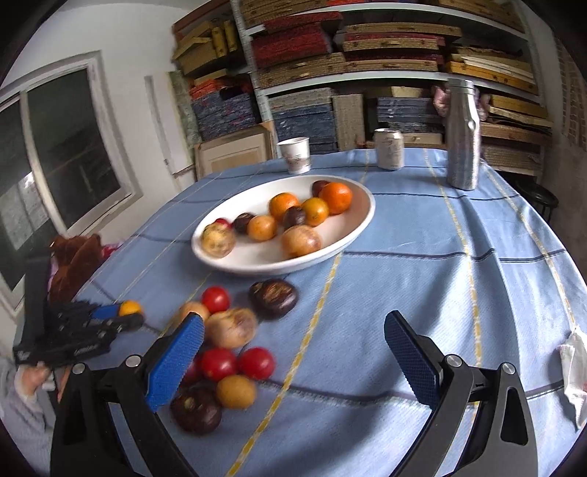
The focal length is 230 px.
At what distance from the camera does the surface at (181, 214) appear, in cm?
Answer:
Around 49.3 cm
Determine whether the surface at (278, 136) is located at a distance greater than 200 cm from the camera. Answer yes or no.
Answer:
No
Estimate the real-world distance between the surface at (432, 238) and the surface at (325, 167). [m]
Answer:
Around 0.366 m
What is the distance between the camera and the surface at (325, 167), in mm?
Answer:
Around 541 mm
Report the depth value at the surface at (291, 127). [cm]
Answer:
Around 128.1 cm
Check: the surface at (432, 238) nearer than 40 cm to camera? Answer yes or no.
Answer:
Yes
